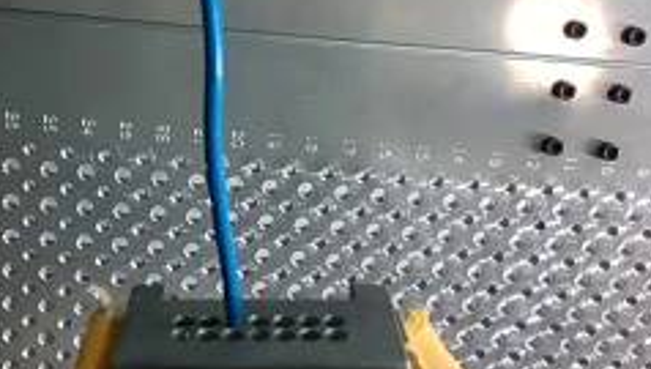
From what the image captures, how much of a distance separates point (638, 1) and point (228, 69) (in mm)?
210

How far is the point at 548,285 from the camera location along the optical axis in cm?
47.8

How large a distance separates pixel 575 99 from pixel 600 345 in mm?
147

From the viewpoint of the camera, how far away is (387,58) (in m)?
0.435

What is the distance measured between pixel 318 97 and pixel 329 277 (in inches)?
4.03

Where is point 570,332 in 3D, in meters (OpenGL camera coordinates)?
(0.140, -0.085, -0.486)

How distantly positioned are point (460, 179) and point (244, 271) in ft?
0.424

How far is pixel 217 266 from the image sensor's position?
456 millimetres

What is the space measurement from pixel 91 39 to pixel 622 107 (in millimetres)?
279

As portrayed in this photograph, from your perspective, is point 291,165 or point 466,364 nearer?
point 291,165

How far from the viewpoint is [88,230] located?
443 mm

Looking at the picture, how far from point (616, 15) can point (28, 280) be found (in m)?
0.342

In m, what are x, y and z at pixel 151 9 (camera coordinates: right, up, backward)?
(-0.088, 0.089, -0.416)

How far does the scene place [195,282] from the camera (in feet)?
1.497

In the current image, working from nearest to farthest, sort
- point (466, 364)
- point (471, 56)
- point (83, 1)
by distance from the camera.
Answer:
point (83, 1) < point (471, 56) < point (466, 364)

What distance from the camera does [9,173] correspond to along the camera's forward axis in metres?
0.430

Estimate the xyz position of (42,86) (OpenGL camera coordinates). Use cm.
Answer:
(-14.7, 5.2, -42.0)

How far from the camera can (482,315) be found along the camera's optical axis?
18.84 inches

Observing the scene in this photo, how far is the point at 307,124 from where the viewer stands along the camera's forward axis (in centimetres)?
44.0

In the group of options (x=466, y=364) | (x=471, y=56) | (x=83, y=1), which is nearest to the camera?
(x=83, y=1)

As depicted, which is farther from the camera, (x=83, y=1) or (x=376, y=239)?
(x=376, y=239)

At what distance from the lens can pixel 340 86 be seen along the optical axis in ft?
1.431
